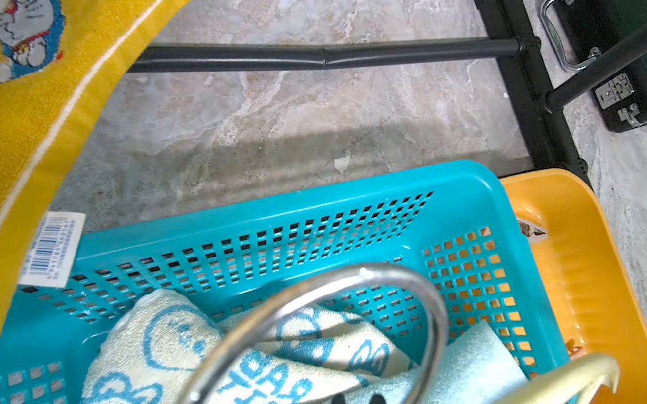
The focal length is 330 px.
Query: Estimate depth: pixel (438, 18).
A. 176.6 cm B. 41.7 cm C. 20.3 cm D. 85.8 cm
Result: B.
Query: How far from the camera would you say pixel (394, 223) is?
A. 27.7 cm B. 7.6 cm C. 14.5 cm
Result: A.
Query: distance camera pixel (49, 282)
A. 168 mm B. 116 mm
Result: A.
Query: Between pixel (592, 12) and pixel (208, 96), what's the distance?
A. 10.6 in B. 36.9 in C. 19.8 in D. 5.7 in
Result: C.
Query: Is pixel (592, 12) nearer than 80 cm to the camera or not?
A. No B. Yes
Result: B.
